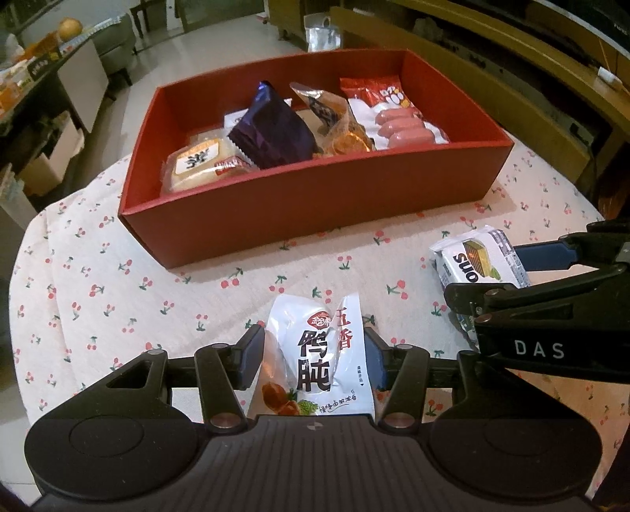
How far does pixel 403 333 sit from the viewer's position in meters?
0.179

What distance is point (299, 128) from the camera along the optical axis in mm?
223

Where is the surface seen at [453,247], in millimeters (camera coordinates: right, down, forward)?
(88, -10, 172)

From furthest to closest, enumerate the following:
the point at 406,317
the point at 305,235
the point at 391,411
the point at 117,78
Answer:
1. the point at 117,78
2. the point at 305,235
3. the point at 406,317
4. the point at 391,411

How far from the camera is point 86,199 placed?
9.60 inches

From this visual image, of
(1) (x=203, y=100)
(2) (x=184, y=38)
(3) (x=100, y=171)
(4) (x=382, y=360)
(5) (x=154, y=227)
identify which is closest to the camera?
(4) (x=382, y=360)

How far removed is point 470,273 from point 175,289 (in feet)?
0.666

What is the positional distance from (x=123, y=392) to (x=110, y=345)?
156 mm

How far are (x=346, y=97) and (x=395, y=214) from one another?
172mm

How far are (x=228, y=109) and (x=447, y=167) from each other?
9.25 inches

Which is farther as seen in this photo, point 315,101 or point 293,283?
point 315,101

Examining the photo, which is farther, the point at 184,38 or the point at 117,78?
the point at 184,38

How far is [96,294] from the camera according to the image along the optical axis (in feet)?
0.644

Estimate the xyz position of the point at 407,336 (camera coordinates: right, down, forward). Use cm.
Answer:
(5.8, 4.6, 17.8)

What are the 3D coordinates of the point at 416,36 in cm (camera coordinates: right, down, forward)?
(17.6, -40.2, 37.7)

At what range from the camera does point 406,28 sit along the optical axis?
0.410 meters

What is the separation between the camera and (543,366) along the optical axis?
71mm

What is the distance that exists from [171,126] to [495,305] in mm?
313

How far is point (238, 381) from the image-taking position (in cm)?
9.9

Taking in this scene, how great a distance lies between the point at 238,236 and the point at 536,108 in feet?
1.295

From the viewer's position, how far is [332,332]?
0.474ft

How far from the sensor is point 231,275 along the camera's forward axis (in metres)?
0.202

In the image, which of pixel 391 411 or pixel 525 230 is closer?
pixel 391 411
